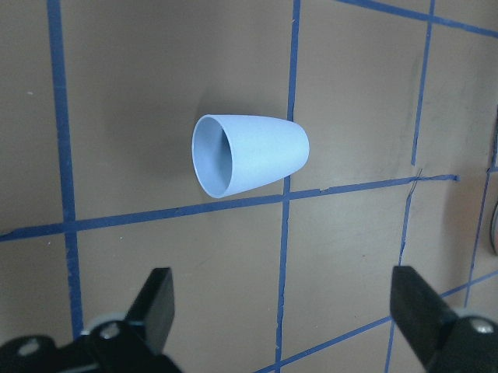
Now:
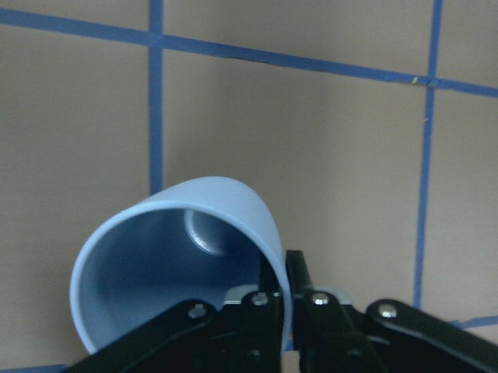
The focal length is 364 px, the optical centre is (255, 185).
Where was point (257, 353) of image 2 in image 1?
on the gripper
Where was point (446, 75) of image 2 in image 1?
out of view
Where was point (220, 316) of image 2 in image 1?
on the gripper
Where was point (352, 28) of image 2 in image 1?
out of view
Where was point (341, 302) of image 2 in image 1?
on the gripper
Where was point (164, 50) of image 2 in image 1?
out of view
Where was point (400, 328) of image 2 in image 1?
on the gripper
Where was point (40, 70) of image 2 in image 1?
out of view
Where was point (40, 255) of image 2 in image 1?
[42, 135]
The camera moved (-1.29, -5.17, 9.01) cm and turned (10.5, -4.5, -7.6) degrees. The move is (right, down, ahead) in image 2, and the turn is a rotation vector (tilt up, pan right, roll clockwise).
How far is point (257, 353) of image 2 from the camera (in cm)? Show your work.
In image 1: it moves with the camera, so can't triangulate
Estimated depth ≈ 8.9 cm
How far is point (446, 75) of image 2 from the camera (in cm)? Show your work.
In image 1: out of view, so can't triangulate
Estimated depth ≈ 36.9 cm
